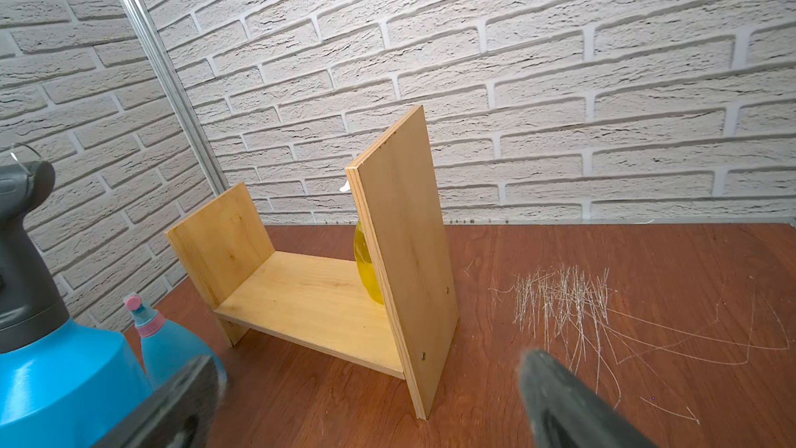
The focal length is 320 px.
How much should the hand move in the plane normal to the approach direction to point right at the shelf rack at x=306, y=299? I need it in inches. 4.1 in to the left and 10.7 in down
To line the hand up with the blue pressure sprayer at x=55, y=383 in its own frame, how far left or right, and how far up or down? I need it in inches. 9.1 in to the left and 5.3 in down
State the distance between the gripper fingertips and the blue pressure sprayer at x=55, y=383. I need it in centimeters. 28.1 cm
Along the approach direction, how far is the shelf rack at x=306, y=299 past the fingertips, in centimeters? 30.5 cm
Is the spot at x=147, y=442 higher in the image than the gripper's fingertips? no
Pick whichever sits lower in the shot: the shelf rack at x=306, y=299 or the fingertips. the fingertips
